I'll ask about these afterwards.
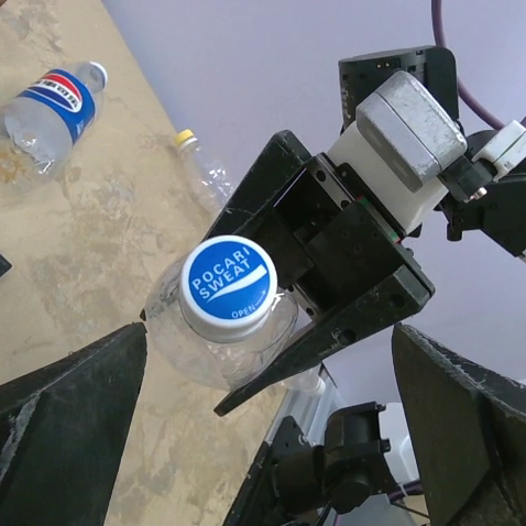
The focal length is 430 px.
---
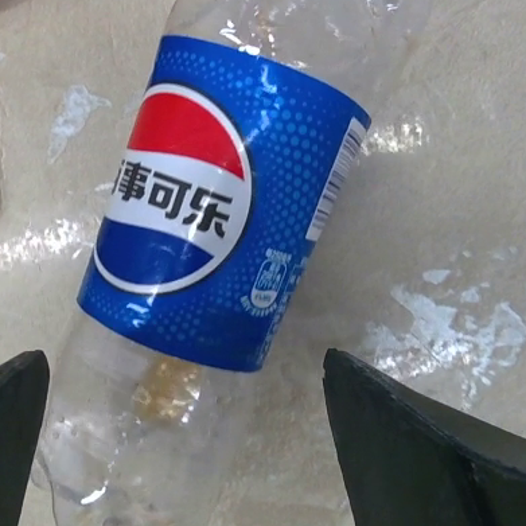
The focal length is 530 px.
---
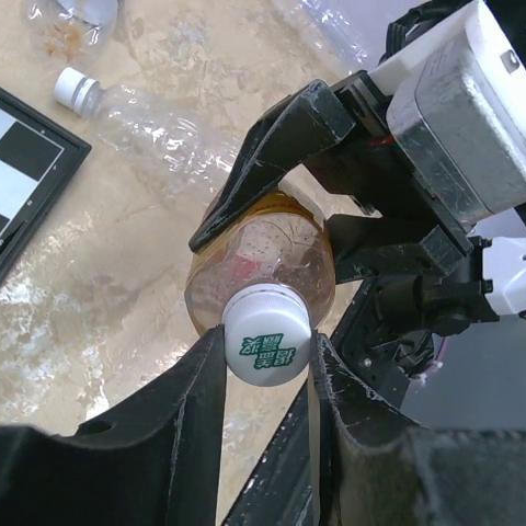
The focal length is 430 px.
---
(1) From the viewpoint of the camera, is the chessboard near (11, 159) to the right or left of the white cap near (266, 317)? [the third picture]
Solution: left
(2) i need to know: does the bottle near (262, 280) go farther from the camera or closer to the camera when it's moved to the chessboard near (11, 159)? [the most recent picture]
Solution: farther
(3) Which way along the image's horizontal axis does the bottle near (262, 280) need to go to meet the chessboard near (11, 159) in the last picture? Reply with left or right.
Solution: left
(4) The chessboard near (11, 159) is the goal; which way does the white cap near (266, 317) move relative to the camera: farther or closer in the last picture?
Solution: farther
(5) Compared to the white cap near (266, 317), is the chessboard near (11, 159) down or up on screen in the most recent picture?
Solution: up
